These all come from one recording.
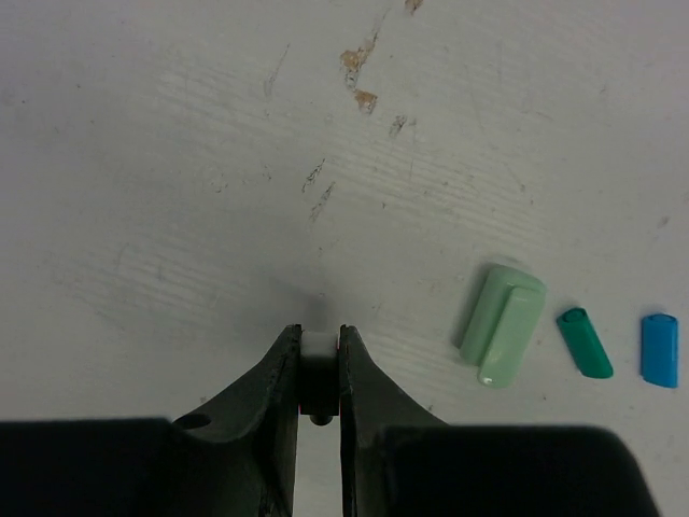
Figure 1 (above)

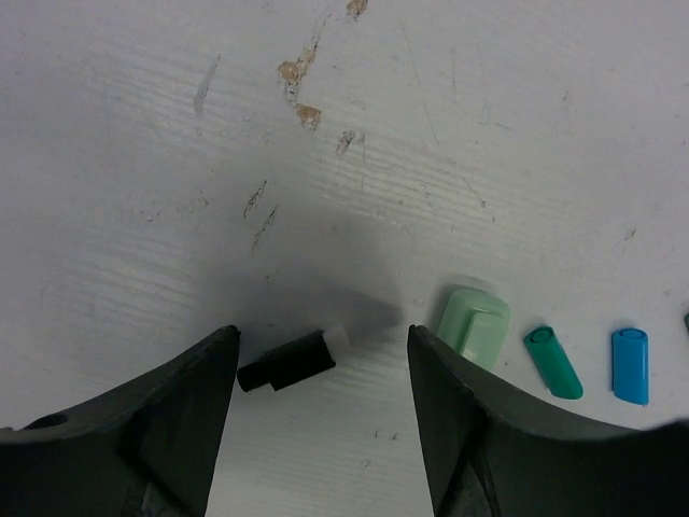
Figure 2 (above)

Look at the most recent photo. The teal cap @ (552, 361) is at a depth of 6.5 inches.
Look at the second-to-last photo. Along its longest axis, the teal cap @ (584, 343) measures 1.3 inches.
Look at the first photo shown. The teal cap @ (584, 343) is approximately 0.5 inches in width.
